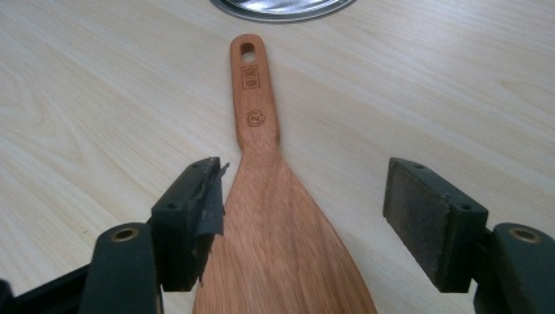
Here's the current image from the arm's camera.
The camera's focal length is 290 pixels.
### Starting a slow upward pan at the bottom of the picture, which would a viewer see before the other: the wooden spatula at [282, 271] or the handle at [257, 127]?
The wooden spatula

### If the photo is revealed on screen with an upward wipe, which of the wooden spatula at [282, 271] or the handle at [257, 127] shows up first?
The wooden spatula

